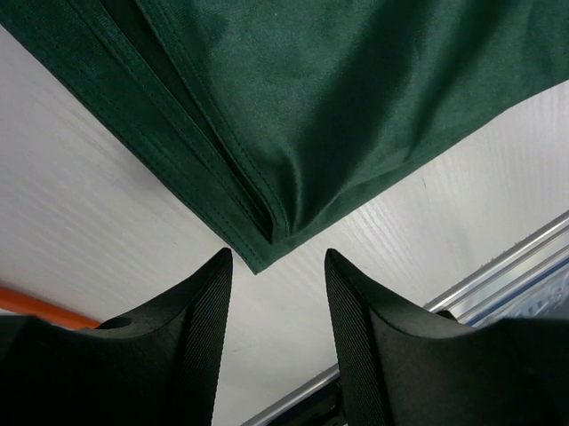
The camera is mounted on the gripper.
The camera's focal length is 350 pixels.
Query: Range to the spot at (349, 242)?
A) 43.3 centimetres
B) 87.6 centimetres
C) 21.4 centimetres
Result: C
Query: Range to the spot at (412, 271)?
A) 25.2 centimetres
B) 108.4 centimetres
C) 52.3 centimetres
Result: A
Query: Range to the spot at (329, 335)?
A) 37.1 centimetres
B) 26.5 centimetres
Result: B
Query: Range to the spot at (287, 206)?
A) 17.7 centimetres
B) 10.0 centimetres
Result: A
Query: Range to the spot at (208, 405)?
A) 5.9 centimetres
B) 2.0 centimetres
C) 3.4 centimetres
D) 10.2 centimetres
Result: D
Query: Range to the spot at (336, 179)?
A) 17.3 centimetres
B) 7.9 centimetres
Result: A
